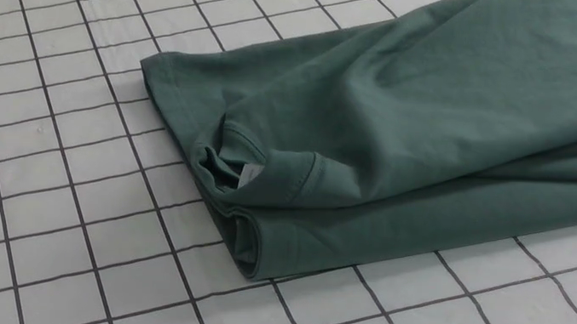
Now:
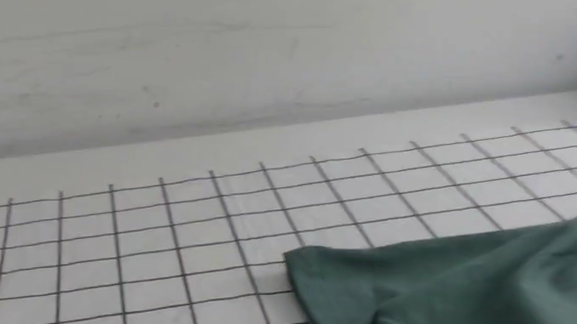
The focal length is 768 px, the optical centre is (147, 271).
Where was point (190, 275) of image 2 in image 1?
[51, 87]
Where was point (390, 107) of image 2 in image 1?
out of view
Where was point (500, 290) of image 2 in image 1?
[331, 88]
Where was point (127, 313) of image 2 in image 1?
out of view
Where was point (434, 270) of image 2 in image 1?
[277, 72]
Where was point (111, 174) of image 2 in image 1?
out of view
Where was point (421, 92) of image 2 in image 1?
out of view
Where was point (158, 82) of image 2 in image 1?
out of view
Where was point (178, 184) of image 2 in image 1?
out of view
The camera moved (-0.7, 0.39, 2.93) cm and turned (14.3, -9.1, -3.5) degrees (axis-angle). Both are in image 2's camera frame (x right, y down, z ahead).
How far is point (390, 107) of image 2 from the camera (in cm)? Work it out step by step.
In image 1: out of view, so can't triangulate
Estimated depth ≈ 80.2 cm
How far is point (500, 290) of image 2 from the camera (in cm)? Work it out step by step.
In image 1: (331, 88)
Lens distortion: small
Without the rotation = (331, 88) rotated by (-14.3, 9.1, 3.5) degrees = (465, 295)
Parallax in x = 465 − 500 = -35 px
Pixels from centre = 465 − 147 = 318 px
Depth = (focal length × move right − pixels from centre × move ahead) / parallax = (768 × (-0.7) − 318 × 2.93) / (-35) = (-537.6 − 931.74) / (-35) = -1469.34 / (-35) = 42.0 cm
